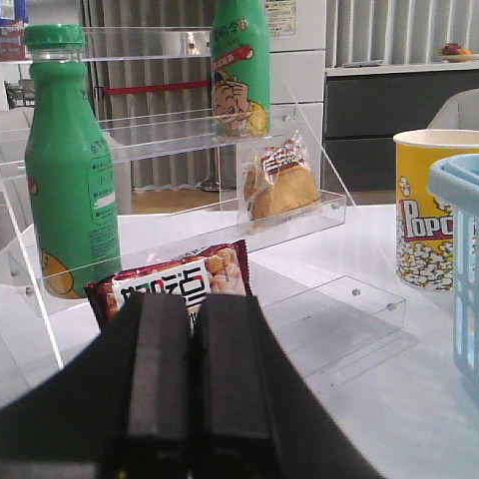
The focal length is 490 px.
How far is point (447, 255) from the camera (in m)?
0.561
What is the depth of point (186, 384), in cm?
8.4
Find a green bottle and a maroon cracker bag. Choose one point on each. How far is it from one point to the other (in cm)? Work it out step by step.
Green bottle: at (71, 170), depth ≈ 35.6 cm
Maroon cracker bag: at (175, 283), depth ≈ 37.3 cm
Offset in the image plane ≈ 11.3 cm
Depth offset = 37.3 − 35.6 = 1.7 cm
Straight-line distance = √(offset in the image plane² + depth offset²) = √(11.3² + 1.7²) = 11.4 cm
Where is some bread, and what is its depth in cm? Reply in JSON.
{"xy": [282, 185], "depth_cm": 49.5}
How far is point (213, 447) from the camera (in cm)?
6.9
